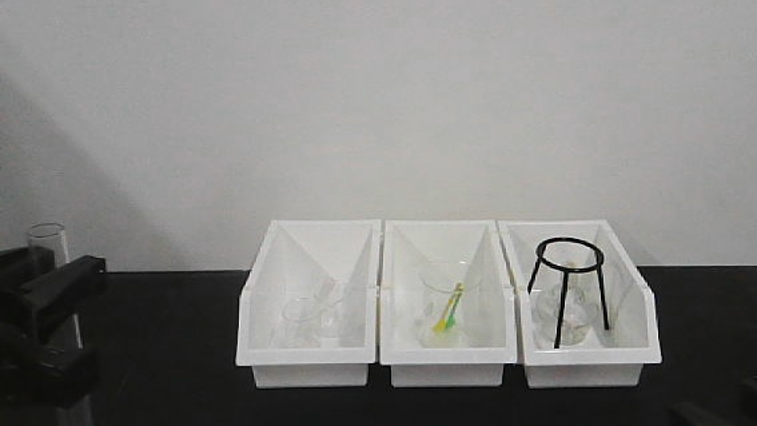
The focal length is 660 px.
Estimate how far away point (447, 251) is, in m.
0.925
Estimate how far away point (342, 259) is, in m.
0.933
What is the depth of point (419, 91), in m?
0.908
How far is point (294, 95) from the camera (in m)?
0.900
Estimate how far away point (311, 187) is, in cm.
95.7
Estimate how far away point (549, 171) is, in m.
0.952
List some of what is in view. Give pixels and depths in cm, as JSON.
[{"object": "glass flask in right bin", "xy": [580, 323], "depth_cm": 85.3}, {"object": "black wire tripod stand", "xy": [556, 239], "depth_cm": 91.4}, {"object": "glassware in left bin", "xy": [306, 321], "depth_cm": 85.7}, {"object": "beaker in middle bin", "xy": [443, 293], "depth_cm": 93.7}]
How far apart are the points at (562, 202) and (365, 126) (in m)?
0.310
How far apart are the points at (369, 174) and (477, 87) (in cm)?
19.8
